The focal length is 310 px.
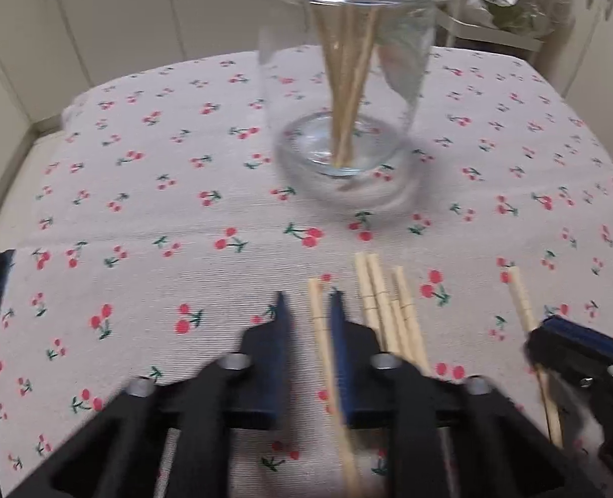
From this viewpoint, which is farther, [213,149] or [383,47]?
[213,149]

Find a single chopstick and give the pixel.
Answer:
(324, 339)

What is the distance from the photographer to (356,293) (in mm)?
136

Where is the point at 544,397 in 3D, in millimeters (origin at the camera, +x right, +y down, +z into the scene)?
(113, 74, 103)

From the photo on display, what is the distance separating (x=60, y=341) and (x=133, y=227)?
0.076 m

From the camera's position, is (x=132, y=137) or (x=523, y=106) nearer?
(x=132, y=137)

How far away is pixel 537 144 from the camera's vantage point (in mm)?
187

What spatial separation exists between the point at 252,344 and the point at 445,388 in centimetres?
5.9

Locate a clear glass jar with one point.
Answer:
[347, 87]

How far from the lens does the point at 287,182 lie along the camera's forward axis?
0.167 metres

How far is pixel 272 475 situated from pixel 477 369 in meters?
0.096

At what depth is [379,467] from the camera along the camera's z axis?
3.84 inches

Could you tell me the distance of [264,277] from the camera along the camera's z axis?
13.9 cm

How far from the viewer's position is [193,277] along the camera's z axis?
0.138 m

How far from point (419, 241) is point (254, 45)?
917 millimetres

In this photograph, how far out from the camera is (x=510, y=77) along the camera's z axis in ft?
0.767

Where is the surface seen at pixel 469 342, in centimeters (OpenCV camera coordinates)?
(7.3, 4.3, 12.2)

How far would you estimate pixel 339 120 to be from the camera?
135mm

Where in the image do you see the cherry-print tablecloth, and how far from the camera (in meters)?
(156, 208), 0.157 meters

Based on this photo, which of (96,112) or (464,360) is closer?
(464,360)
